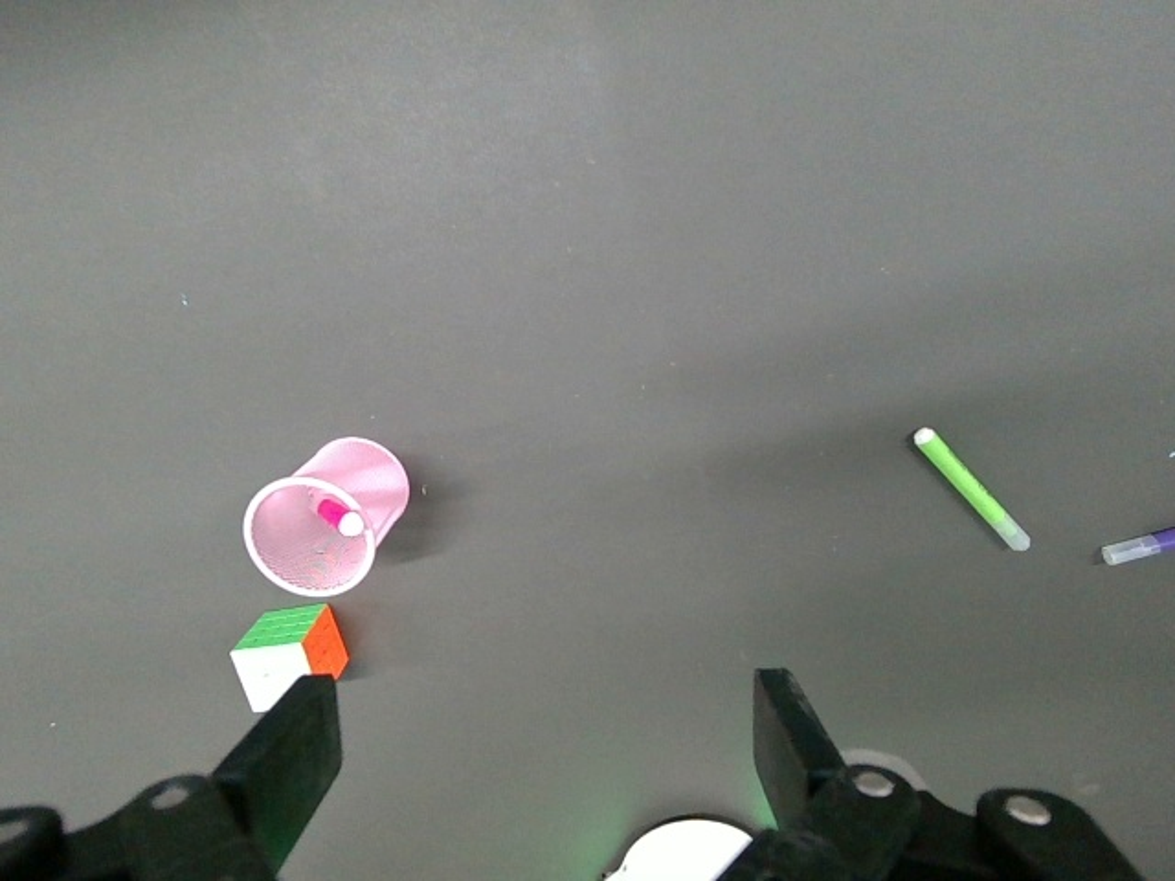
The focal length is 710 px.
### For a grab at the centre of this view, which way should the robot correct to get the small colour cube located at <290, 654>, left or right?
Left

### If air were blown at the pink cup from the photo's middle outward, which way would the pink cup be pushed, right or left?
Left

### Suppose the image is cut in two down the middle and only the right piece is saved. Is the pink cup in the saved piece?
No

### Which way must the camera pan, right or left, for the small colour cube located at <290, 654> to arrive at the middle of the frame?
Left

